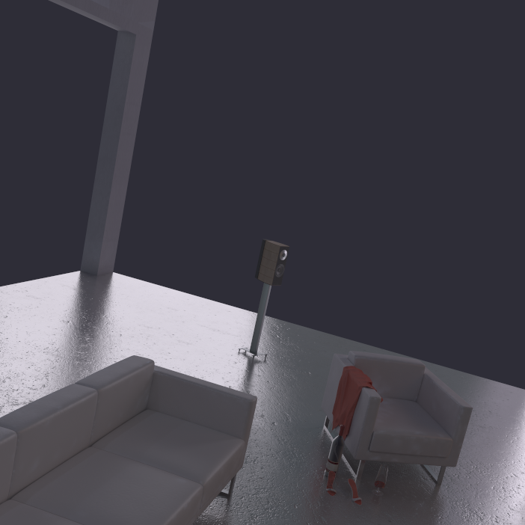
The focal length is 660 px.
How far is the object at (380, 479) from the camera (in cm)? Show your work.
Edges: (385, 464), (376, 494)
Actual span ≈ 24.3 cm
Apparent span = √((385 - 376)² + (494 - 464)²) = 31 px
Depth = focal length · actual span / apparent span = 660 · 24.3 / 31 = 517.4 cm
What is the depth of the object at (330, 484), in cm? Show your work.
Edges: (331, 471), (331, 495)
Actual span ≈ 19.0 cm
Apparent span = 495 - 471 = 24 px
Depth = focal length · actual span / apparent span = 660 · 19.0 / 24 = 522.5 cm
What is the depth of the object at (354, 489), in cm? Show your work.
Edges: (349, 478), (359, 505)
Actual span ≈ 21.6 cm
Apparent span = √((359 - 349)² + (505 - 478)²) = 29 px
Depth = focal length · actual span / apparent span = 660 · 21.6 / 29 = 491.6 cm
